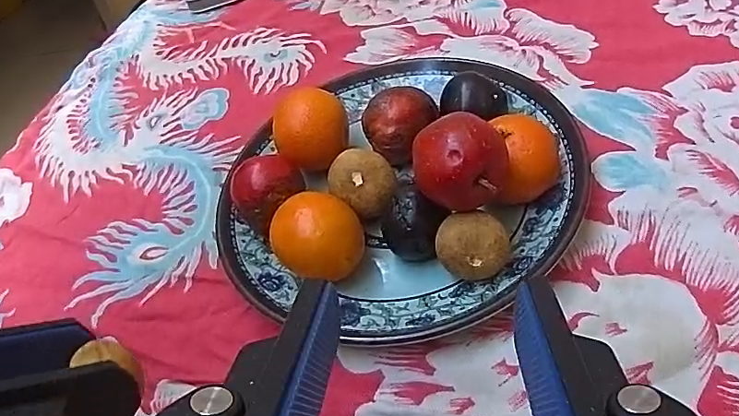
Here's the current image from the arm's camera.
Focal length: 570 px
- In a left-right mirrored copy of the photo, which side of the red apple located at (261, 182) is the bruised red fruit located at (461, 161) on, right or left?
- Left
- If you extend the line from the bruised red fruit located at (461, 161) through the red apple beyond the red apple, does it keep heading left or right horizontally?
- Left
